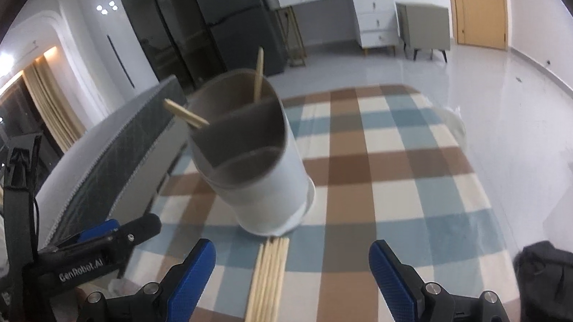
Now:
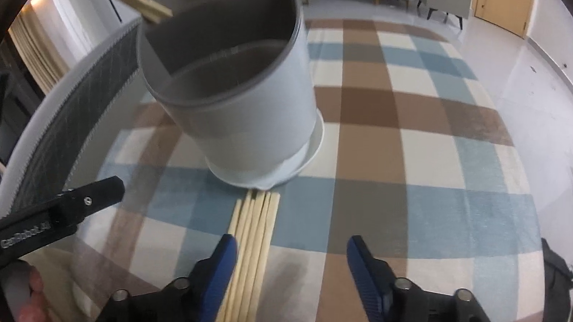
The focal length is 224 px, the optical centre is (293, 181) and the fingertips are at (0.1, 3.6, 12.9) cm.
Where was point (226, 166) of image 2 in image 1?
[252, 223]
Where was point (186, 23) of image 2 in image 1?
[219, 132]
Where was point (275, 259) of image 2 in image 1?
[288, 282]
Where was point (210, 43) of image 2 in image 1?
[236, 147]
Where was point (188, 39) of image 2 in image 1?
[221, 142]
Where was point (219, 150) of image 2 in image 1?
[247, 213]
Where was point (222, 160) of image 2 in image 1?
[249, 219]
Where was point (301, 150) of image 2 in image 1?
[301, 208]
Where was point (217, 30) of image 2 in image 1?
[239, 135]
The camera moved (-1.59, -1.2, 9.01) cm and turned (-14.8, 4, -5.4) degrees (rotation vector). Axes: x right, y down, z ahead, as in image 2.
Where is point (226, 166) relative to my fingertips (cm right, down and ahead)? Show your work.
Match in image 1: (252, 223)
Lens distortion: small
With the camera's turn undone = (252, 223) rotated by (14.8, -4, 5.4) degrees = (235, 160)
Disparity in x = 235 - 226 = 9 px, too small to triangulate
Estimated depth ~ 16.0 cm
Right of the camera ~ -5.0 cm
Down from the camera ~ -1.1 cm
Offset = (right, down, depth) - fingertips = (-5.0, -1.1, 16.0) - (0.1, 3.6, 12.9) = (-5.1, -4.7, 3.1) cm
Between the fingers? no
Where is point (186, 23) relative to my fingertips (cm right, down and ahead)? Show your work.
Match in image 1: (219, 132)
Lens distortion: too large to triangulate
Estimated depth ~ 11.0 cm
Right of the camera ~ -7.2 cm
Down from the camera ~ -10.6 cm
Offset = (right, down, depth) - fingertips = (-7.2, -10.6, 11.0) - (0.1, 3.6, 12.9) = (-7.3, -14.2, -1.9) cm
Between the fingers? no
